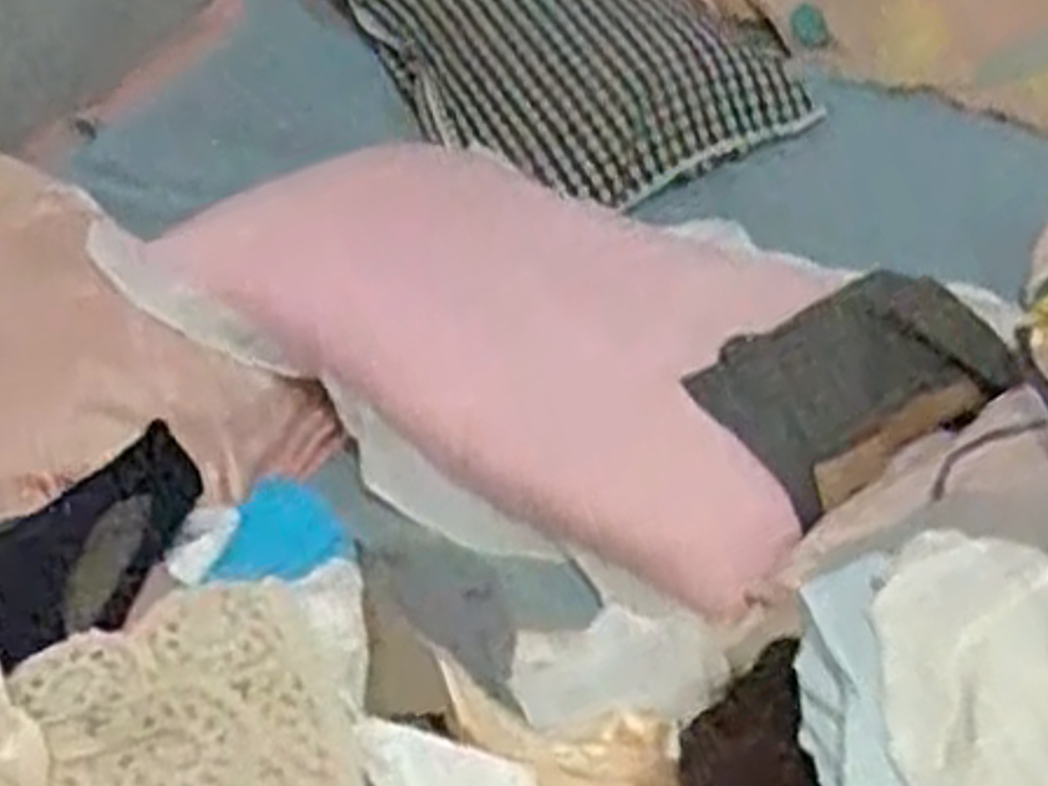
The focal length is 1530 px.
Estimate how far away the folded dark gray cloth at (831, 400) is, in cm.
125.6
